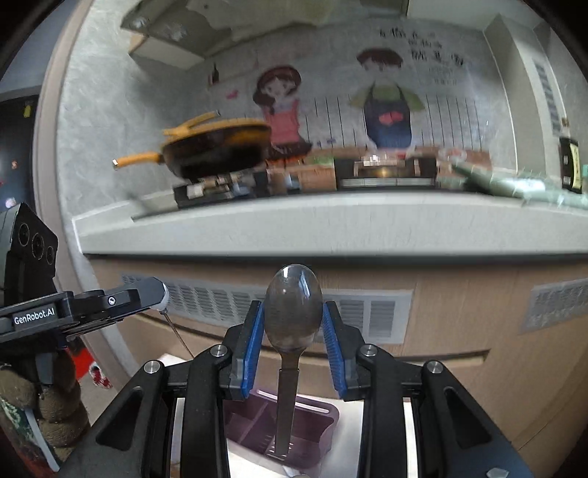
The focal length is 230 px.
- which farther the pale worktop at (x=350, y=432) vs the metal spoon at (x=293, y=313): the pale worktop
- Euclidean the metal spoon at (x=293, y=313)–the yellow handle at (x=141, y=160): 66.4 cm
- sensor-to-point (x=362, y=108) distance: 63.0 cm
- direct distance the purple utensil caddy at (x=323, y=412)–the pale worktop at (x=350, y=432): 10.9 cm
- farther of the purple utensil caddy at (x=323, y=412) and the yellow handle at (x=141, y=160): the yellow handle
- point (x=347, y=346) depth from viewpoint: 8.5 cm
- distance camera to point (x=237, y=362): 7.5 cm
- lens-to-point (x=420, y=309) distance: 23.2 cm
